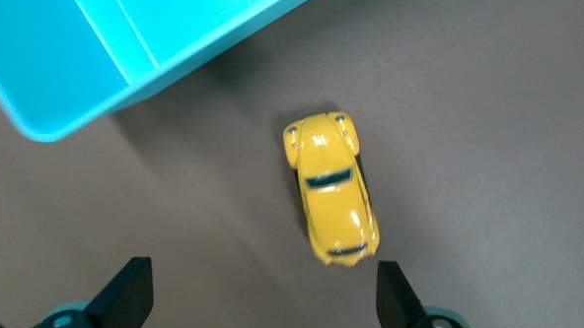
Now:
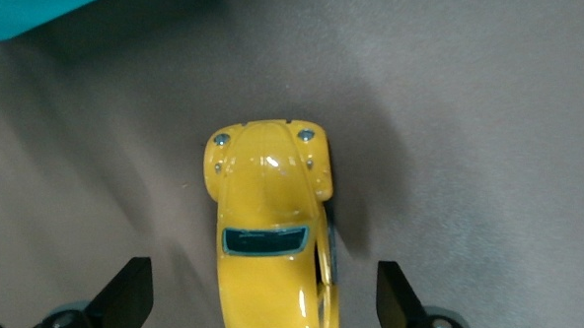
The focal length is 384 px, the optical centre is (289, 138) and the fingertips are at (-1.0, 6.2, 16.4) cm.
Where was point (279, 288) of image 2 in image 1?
[341, 203]
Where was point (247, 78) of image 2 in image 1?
[297, 94]
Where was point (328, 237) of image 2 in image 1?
[361, 176]
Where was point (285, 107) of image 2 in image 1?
[322, 107]
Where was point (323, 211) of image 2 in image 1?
[355, 161]
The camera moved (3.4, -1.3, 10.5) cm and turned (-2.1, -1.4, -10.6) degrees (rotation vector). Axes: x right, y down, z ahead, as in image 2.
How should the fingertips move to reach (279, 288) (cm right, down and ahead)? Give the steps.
Match in image 1: (341, 203)
Lens distortion: small
With the camera's turn undone = (341, 203) rotated by (2.1, 1.4, 10.6) degrees = (339, 198)
Disparity in y = 198 - 288 = -90 px
Pixels from centre = 198 - 138 = 60 px
Depth = (focal length * move down - pixels from centre * move ahead) / disparity = (384 * (-1.3) - 60 * 10.5) / (-90) = (-499.2 - 630) / (-90) = -1129.2 / (-90) = 12.5 cm
Right of the camera = (x - centre x) * depth / focal length = (279 - 289) * 12.5 / 384 = -0.3 cm
Down from the camera = (y - centre y) * depth / focal length = (288 - 138) * 12.5 / 384 = 4.9 cm
From the fingertips = (right, down, depth) - fingertips = (-0.3, 4.9, 12.5) - (-1.0, 6.2, 16.4) = (0.7, -1.3, -3.9) cm
If I closed now, would that point be between the fingertips? maybe
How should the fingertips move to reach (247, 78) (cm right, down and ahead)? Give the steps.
Match in image 1: (297, 94)
Lens distortion: small
With the camera's turn undone = (297, 94) rotated by (2.1, 1.4, 10.6) degrees = (316, 83)
Disparity in x = 316 - 247 = 69 px
Pixels from centre = 316 - 289 = 27 px
Depth = (focal length * move right - pixels from centre * move ahead) / disparity = (384 * 3.4 - 27 * 10.5) / 69 = (1305.6 - 283.5) / 69 = 1022.1 / 69 = 14.8 cm
Right of the camera = (x - centre x) * depth / focal length = (247 - 289) * 14.8 / 384 = -1.6 cm
Down from the camera = (y - centre y) * depth / focal length = (78 - 138) * 14.8 / 384 = -2.3 cm
From the fingertips = (right, down, depth) - fingertips = (-1.6, -2.3, 14.8) - (-1.0, 6.2, 16.4) = (-0.6, -8.5, -1.6) cm
If I closed now, would that point be between the fingertips? no
